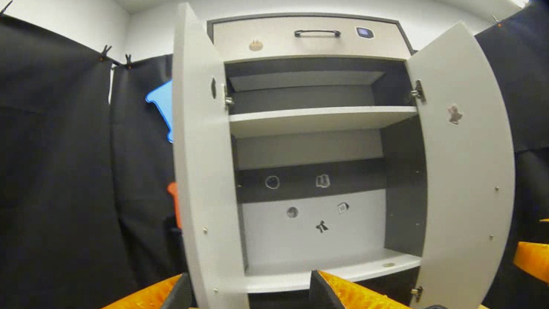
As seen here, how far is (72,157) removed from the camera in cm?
63.2

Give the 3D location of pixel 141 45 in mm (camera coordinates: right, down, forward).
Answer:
(-992, -988, 1453)

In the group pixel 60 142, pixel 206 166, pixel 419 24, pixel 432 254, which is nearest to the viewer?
pixel 206 166

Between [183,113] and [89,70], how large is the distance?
3.037 ft

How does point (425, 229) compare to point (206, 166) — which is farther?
point (425, 229)

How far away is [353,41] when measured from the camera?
1.675 ft

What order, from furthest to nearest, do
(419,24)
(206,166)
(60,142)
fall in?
(419,24) > (60,142) > (206,166)

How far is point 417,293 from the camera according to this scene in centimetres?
45.4

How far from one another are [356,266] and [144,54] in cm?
189.8

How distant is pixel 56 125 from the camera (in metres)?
0.571

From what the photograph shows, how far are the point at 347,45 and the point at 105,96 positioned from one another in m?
0.977

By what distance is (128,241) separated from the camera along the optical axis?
847 millimetres

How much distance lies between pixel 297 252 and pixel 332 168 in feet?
1.122

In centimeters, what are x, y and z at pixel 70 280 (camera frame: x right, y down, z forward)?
(-67.9, 46.5, 46.0)

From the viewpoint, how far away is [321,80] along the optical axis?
0.707 meters

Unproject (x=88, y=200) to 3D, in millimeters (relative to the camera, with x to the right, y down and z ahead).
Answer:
(-685, 180, 664)

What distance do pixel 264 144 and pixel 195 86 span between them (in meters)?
0.482

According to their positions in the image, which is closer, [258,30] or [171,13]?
[258,30]

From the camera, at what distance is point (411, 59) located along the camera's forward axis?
474 mm

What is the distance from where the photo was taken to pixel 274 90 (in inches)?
30.55

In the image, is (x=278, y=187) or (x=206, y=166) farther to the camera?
(x=278, y=187)

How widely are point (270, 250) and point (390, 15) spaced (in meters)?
2.027

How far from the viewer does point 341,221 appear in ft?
2.460
